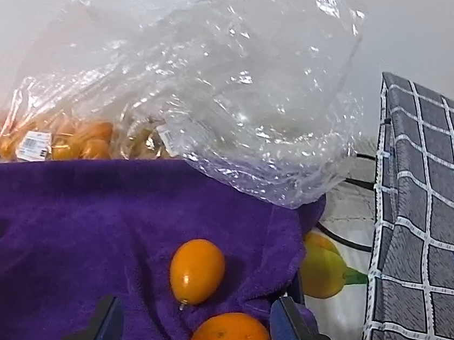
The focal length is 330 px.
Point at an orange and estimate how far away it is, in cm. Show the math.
Pixel: (197, 266)
Edge pixels: (197, 239), (197, 304)
Size in pixels = 304 - 239 = 65 px
True size ~ 3.8 cm
Depth = focal length * true size / size in pixels = 330 * 3.8 / 65 = 19.3 cm
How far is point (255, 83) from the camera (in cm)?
26.8
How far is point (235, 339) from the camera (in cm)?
14.4
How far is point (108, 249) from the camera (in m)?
0.24
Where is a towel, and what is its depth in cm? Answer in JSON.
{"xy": [77, 232], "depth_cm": 25.7}
